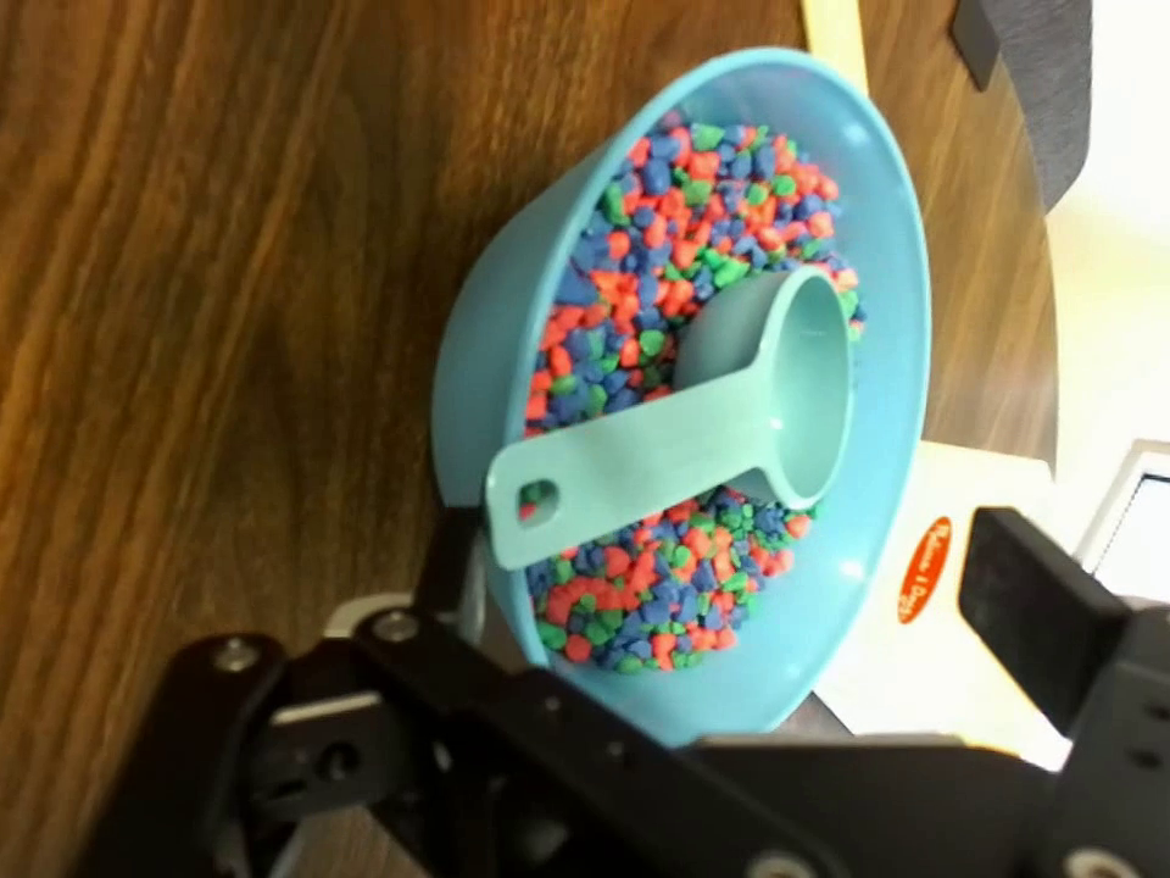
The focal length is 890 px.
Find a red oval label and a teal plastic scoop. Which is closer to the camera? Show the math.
Red oval label: pixel (921, 574), depth ≈ 39.9 cm
Teal plastic scoop: pixel (748, 428), depth ≈ 20.9 cm
Compare the depths: 20.9 < 39.9
Closer: teal plastic scoop
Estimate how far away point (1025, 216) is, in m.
0.495
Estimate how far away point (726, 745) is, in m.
0.096
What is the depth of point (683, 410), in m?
0.192
